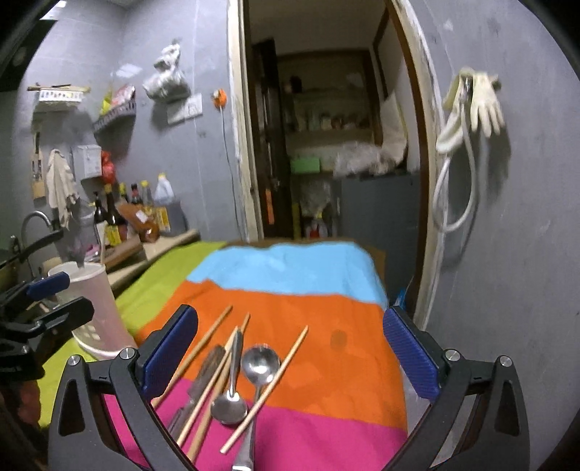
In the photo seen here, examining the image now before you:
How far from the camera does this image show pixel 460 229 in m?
0.66

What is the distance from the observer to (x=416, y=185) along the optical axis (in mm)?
1027

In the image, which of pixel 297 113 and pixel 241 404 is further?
pixel 297 113

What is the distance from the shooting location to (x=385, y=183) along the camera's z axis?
103.9 centimetres

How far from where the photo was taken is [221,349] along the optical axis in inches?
9.41

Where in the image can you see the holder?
(98, 308)

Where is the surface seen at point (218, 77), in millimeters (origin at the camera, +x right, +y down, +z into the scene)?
(-266, -630, 653)

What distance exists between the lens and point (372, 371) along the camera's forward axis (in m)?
0.19

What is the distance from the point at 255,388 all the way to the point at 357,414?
10.5cm

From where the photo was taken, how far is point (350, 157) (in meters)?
1.19

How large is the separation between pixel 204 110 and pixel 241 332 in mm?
801

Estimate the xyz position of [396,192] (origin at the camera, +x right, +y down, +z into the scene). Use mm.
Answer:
(568, -256, 1047)

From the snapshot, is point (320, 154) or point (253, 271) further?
point (320, 154)

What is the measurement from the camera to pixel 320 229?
5.947 feet

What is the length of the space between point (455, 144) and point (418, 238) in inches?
18.28

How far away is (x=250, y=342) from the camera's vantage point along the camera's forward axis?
0.26 meters

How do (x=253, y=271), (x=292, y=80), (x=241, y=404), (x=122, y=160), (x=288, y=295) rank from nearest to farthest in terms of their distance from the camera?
(x=241, y=404) < (x=288, y=295) < (x=253, y=271) < (x=122, y=160) < (x=292, y=80)

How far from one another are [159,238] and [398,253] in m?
1.20
